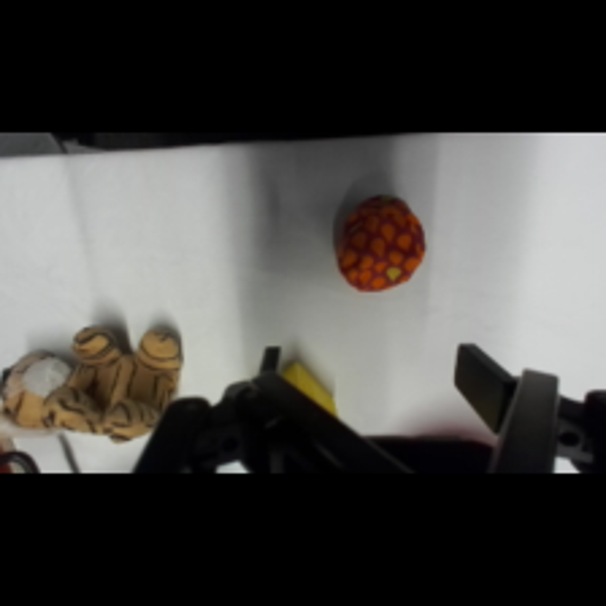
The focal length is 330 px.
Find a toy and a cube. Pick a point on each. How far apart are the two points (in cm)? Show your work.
Toy: pixel (101, 382), depth ≈ 25.7 cm
Cube: pixel (312, 385), depth ≈ 28.7 cm
Difference across the image ≈ 16.7 cm
Depth difference = 28.7 - 25.7 = 3.0 cm
Total distance = √(difference across the image² + depth difference²) = √(16.7² + 3.0²) = 17.0 cm
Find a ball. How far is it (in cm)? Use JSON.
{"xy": [380, 244], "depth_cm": 22.2}
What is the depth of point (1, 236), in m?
0.256
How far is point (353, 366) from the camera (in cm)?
30.2
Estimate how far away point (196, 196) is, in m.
0.255
